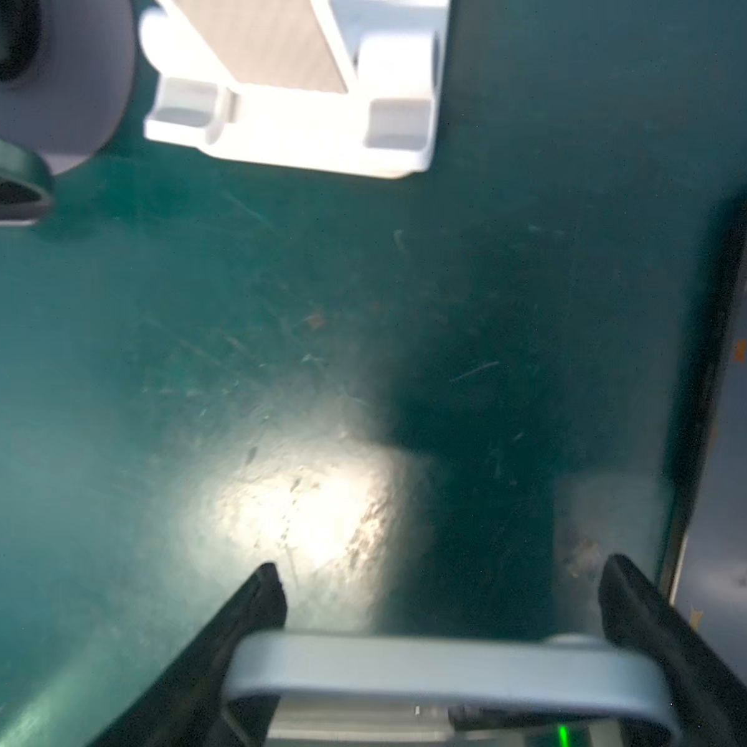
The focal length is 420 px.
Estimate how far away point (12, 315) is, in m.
0.135
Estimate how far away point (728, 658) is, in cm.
11.5
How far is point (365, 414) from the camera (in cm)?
12.3
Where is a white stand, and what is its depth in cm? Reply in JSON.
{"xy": [302, 84], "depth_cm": 9.5}
